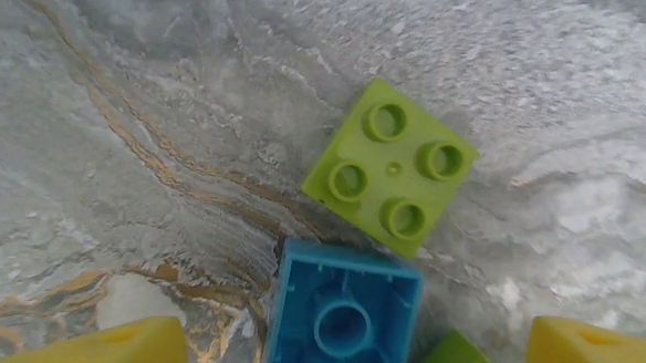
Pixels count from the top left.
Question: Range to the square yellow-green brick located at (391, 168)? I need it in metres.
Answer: 0.101 meters.

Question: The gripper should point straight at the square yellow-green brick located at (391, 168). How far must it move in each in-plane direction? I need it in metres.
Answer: 0.008 meters right, 0.030 meters up.

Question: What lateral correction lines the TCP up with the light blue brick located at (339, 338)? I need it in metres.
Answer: 0.004 meters left.

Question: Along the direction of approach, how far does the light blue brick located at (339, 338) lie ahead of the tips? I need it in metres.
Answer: 0.006 meters.

